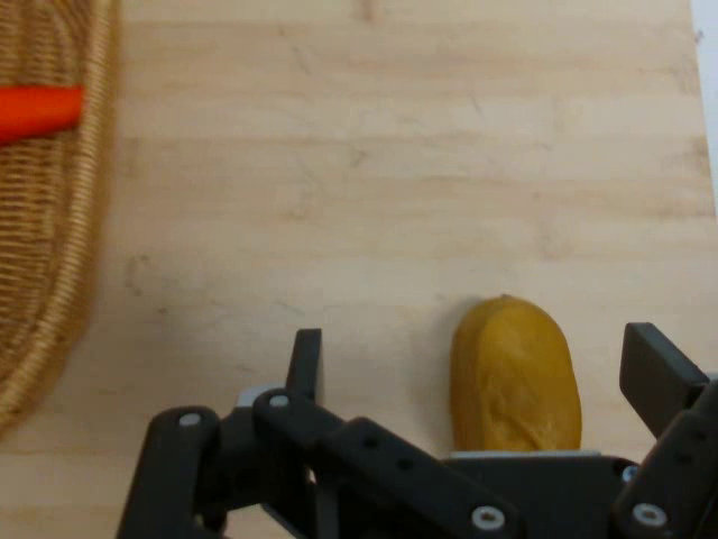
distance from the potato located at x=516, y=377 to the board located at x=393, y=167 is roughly 14 centimeters
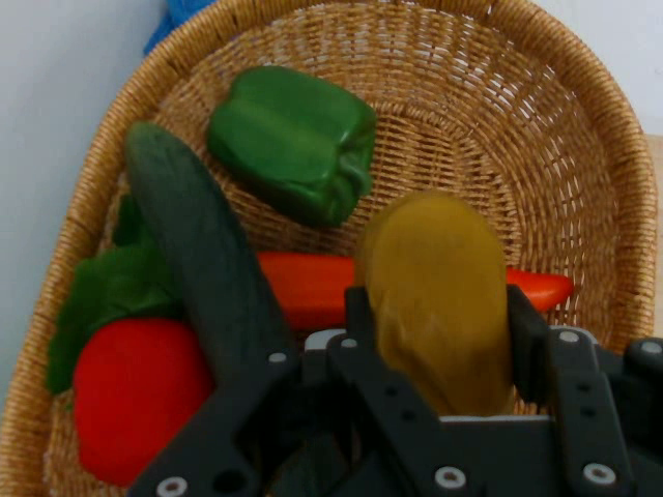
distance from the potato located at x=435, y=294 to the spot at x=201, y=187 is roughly 13 centimeters
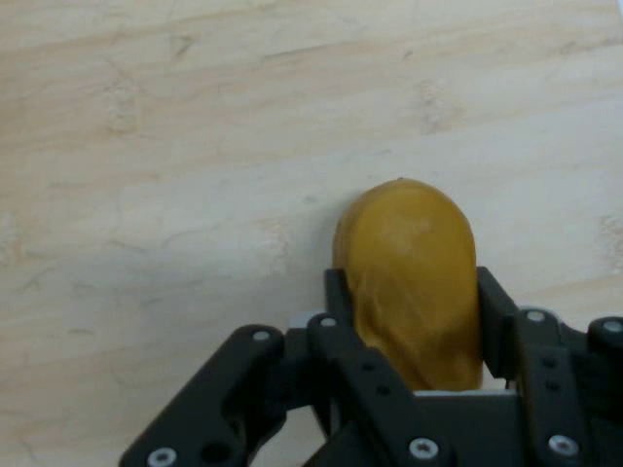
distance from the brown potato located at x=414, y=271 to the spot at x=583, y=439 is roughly 8 centimeters
